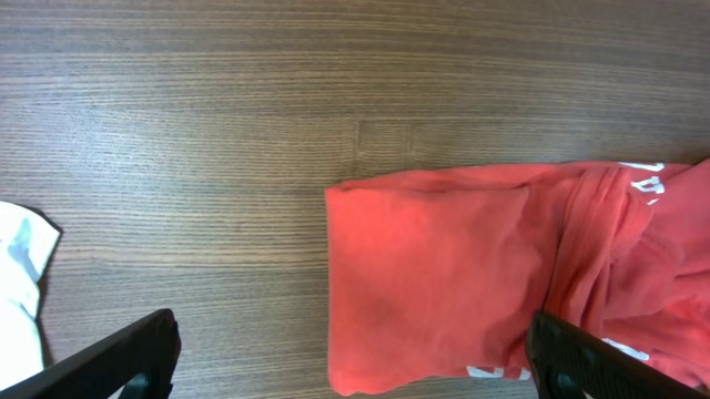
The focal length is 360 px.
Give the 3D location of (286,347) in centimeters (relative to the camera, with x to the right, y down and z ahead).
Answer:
(-4.6, 9.9, 24.1)

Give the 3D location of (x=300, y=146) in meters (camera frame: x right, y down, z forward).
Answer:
(-0.036, -0.035, 0.237)

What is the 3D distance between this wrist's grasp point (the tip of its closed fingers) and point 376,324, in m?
0.154

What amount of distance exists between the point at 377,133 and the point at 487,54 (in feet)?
0.322

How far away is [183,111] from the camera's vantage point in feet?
0.741

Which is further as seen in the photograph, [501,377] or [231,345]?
[501,377]

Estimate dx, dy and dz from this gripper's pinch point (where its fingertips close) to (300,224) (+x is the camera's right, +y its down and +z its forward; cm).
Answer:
(-3.6, -1.8, 14.4)

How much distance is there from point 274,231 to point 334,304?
6.3 cm

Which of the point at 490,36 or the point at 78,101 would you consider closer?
the point at 78,101

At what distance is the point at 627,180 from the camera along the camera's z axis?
0.230 m

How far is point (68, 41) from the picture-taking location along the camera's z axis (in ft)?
0.705

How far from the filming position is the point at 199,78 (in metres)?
0.226

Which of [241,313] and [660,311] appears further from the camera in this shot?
[660,311]

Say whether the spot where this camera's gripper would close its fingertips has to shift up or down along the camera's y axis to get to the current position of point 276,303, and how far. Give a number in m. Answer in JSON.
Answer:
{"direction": "down", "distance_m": 0.035}

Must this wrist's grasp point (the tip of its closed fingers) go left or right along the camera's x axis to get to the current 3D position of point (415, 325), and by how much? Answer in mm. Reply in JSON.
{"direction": "right", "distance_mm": 42}

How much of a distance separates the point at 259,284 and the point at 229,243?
33mm

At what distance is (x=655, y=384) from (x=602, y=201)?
7.98 inches

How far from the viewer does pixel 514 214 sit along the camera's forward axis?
251mm

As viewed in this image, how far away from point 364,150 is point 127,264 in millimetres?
168

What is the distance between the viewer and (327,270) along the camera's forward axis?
0.798 ft

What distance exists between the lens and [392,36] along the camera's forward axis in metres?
0.243

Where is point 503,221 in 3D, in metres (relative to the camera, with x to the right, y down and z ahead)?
(0.103, 0.015, 0.251)

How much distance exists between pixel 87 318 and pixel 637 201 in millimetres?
356

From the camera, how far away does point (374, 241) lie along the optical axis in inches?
9.43

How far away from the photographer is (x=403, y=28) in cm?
24.4
